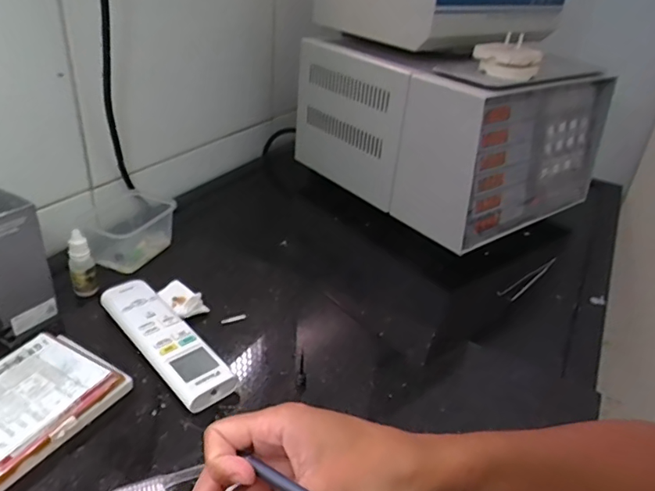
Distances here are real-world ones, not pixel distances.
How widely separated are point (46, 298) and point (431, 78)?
0.485 m

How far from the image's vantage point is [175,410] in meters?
0.409

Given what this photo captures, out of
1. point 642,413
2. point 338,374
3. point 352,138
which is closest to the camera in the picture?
point 338,374

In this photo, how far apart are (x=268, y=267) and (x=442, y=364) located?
22.8 centimetres

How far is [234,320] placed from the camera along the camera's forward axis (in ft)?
1.669

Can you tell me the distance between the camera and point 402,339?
1.646 feet

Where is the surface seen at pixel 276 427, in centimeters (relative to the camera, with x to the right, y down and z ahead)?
(-2.8, 10.1, 28.0)

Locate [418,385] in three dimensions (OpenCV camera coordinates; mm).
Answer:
(80, 123, 443)

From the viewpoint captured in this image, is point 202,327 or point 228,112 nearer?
point 202,327

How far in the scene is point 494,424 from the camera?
42.3 centimetres

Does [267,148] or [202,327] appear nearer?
[202,327]

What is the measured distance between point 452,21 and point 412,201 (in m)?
0.250

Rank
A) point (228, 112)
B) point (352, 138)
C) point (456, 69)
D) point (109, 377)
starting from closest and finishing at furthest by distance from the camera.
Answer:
point (109, 377)
point (456, 69)
point (352, 138)
point (228, 112)

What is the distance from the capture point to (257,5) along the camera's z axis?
90.0cm

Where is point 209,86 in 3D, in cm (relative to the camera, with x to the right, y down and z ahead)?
(-24.9, -33.5, 106.4)

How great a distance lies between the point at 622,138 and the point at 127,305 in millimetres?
865

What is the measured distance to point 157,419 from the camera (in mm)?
403

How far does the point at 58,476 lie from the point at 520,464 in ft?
1.012

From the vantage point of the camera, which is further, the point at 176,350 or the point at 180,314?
the point at 180,314

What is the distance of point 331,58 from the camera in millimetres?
731

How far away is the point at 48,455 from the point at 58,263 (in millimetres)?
262

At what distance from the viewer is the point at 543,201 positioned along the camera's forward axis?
2.410 feet

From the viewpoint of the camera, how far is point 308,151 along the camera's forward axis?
0.817 meters
